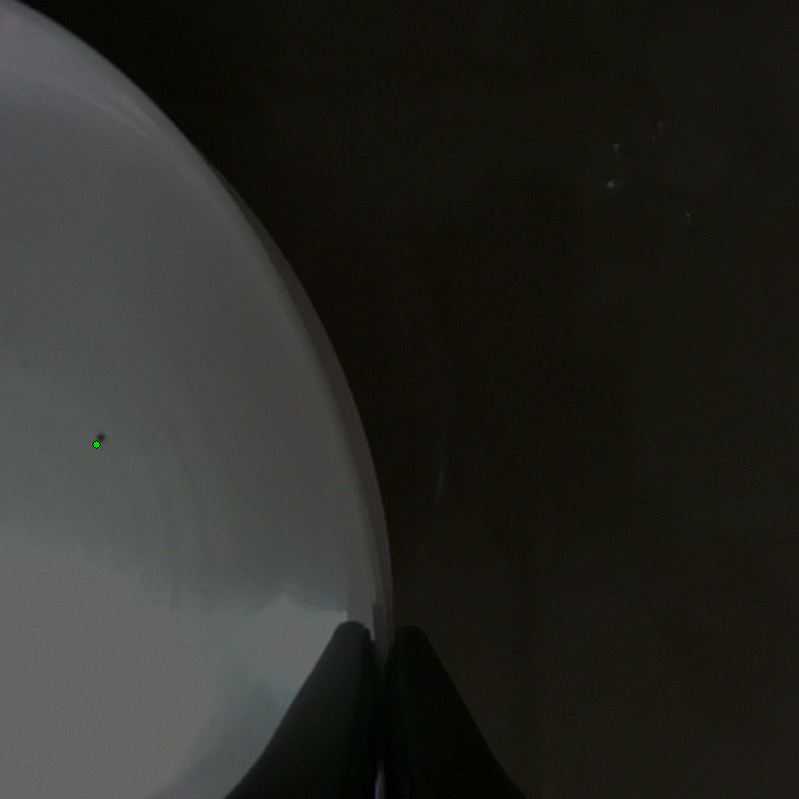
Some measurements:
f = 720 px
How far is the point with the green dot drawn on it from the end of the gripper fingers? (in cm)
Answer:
8.2cm.
